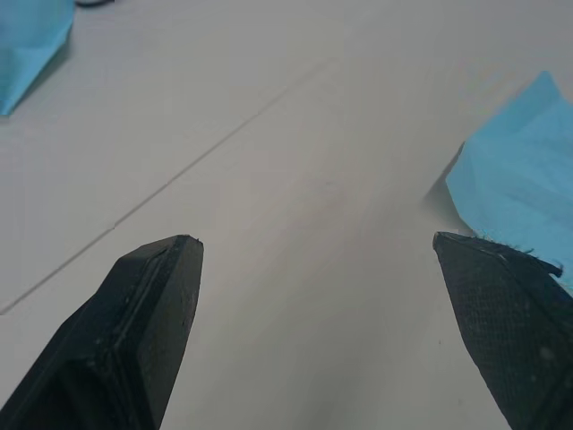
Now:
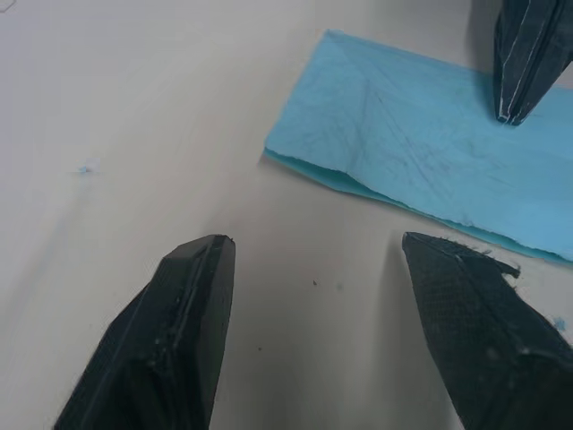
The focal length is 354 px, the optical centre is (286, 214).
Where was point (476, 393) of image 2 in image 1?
on the gripper
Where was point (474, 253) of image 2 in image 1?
on the gripper
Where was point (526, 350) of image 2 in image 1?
on the gripper
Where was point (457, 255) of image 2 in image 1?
on the gripper
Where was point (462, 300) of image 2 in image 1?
on the gripper
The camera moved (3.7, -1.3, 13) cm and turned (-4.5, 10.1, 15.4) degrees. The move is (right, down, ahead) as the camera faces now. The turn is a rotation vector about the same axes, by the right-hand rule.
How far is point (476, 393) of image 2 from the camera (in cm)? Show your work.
In image 1: it moves with the camera, so can't triangulate
Depth by eye ≈ 6.3 cm
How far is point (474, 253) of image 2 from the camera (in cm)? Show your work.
In image 1: it moves with the camera, so can't triangulate
Depth by eye ≈ 7.6 cm
